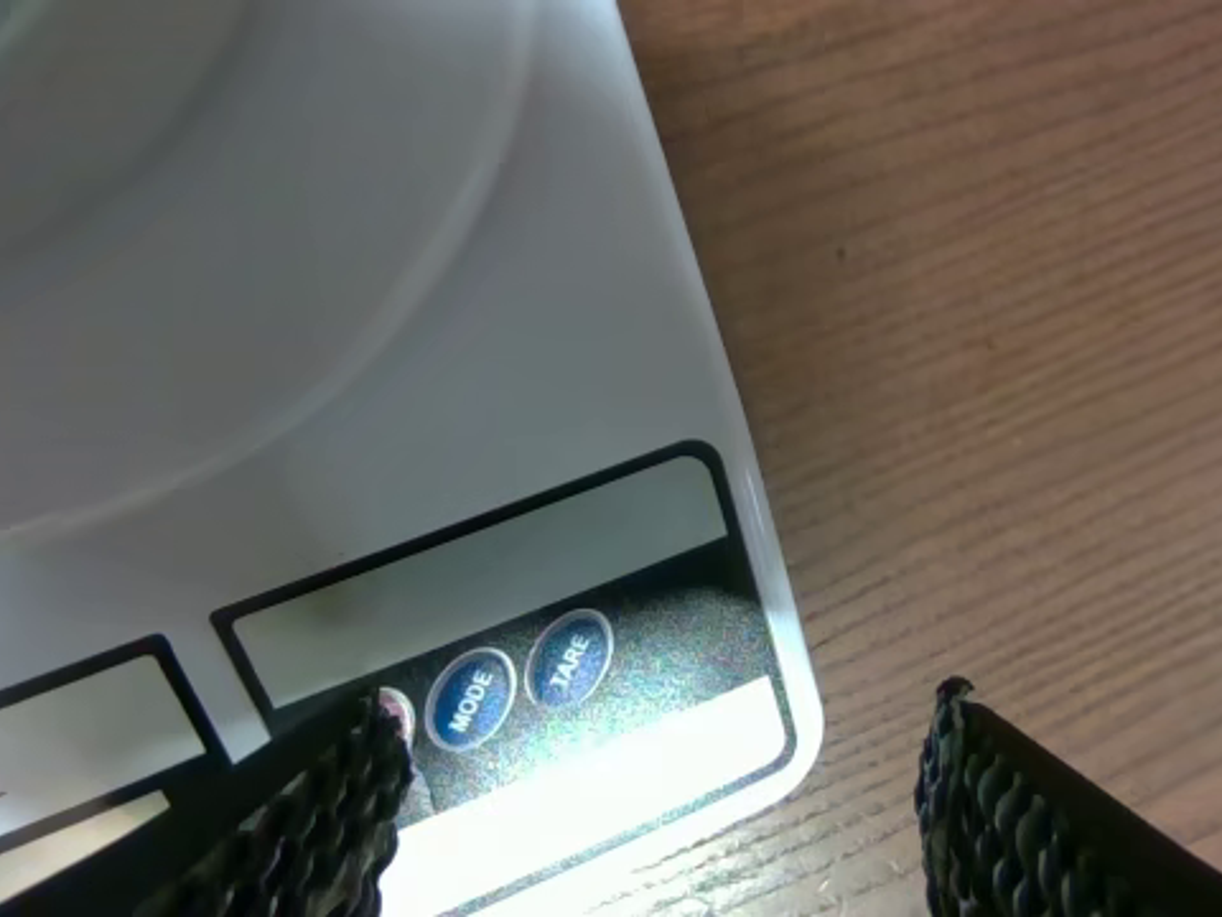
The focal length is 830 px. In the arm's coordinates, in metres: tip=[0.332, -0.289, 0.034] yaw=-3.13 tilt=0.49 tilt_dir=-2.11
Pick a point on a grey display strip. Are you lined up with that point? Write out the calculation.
Grey display strip: pixel (484, 574)
Where the gripper would land: (618, 689)
Error right in the picture ~ -0.019 m
Error up in the picture ~ 0.018 m
Picture right, in the arm's axes = (cos(yaw), sin(yaw)) = (cos(-3.13), sin(-3.13)) = (-1.000, -0.012)
Picture up, in the arm's axes = (-sin(yaw), cos(yaw)) = (0.012, -1.000)
Move = error right * picture right + error up * picture up = -0.019 * (-1.000, -0.012) + 0.018 * (0.012, -1.000) = (0.019, -0.018) m
Target = tip + move = (0.332, -0.289) + (0.019, -0.018) = (0.351, -0.307) m
Length of the move = sqrt(0.019**2 + (-0.018)**2) = 0.026 m
Lined up (within 0.02 m)? 0.026 >= 0.02, so no
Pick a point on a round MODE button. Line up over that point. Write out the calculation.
Round MODE button: pixel (472, 699)
Where the gripper would land: (618, 689)
Error right in the picture ~ -0.021 m
Error up in the picture ~ 0.000 m
Picture right, in the arm's axes = (cos(yaw), sin(yaw)) = (cos(-3.13), sin(-3.13)) = (-1.000, -0.012)
Picture up, in the arm's axes = (-sin(yaw), cos(yaw)) = (0.012, -1.000)
Move = error right * picture right + error up * picture up = -0.021 * (-1.000, -0.012) + 0.000 * (0.012, -1.000) = (0.021, 0.000) m
Target = tip + move = (0.332, -0.289) + (0.021, 0.000) = (0.353, -0.289) m
Length of the move = sqrt(0.021**2 + 0.000**2) = 0.021 m
Lined up to begin with (within 0.02 m)? 0.021 >= 0.02, so no
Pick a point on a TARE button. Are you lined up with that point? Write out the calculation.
TARE button: pixel (568, 661)
Where the gripper would land: (618, 689)
Error right in the picture ~ -0.008 m
Error up in the picture ~ 0.005 m
Picture right, in the arm's axes = (cos(yaw), sin(yaw)) = (cos(-3.13), sin(-3.13)) = (-1.000, -0.012)
Picture up, in the arm's axes = (-sin(yaw), cos(yaw)) = (0.012, -1.000)
Move = error right * picture right + error up * picture up = -0.008 * (-1.000, -0.012) + 0.005 * (0.012, -1.000) = (0.008, -0.005) m
Target = tip + move = (0.332, -0.289) + (0.008, -0.005) = (0.340, -0.294) m
Length of the move = sqrt(0.008**2 + (-0.005)**2) = 0.009 m
Lined up (within 0.02 m)? 0.009 < 0.02, so yes
